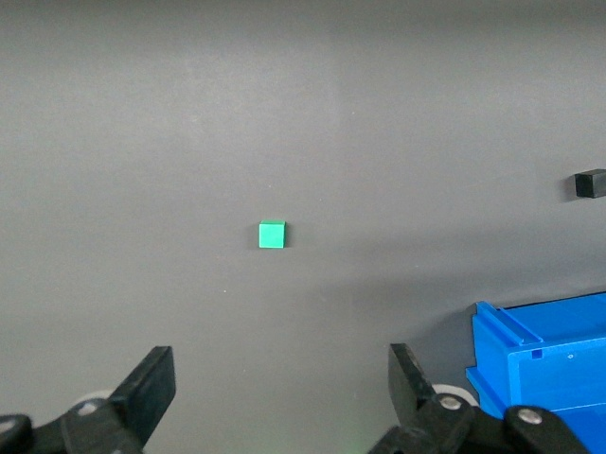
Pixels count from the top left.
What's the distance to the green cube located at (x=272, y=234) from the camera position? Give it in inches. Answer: 21.7 inches
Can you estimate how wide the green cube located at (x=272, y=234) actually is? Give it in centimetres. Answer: 4.2 centimetres
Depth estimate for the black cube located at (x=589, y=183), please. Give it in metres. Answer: 0.541 metres
